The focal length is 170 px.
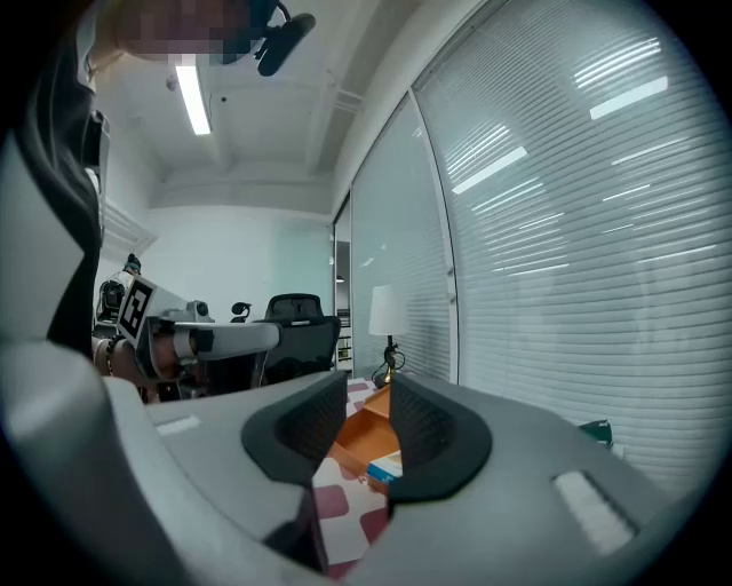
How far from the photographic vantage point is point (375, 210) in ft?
3.727

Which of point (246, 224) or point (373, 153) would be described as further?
point (246, 224)

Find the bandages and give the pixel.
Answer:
[387,467]

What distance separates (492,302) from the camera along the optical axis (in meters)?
0.428

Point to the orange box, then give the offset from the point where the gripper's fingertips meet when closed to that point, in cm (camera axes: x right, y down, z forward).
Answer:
(363,437), offset (-0.2, 29.5, 21.6)

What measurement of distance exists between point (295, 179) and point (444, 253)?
2.827 m

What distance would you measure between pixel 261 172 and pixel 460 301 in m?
3.255

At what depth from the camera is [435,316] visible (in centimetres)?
65.1

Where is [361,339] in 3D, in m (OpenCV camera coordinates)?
(-0.039, 0.415, 1.343)

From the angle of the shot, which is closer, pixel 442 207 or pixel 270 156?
pixel 442 207

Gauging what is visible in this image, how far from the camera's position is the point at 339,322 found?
1.026m

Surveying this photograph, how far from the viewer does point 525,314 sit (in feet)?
1.109

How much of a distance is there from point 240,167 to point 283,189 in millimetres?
906

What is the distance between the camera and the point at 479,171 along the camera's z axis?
1.424 ft

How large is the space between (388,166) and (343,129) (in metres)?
1.733

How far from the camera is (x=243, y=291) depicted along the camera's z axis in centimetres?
200.3

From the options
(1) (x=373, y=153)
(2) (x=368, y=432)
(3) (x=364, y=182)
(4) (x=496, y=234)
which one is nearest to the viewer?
(2) (x=368, y=432)

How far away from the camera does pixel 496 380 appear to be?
39.1cm

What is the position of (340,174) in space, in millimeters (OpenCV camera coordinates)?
(-360, -1533, 2071)
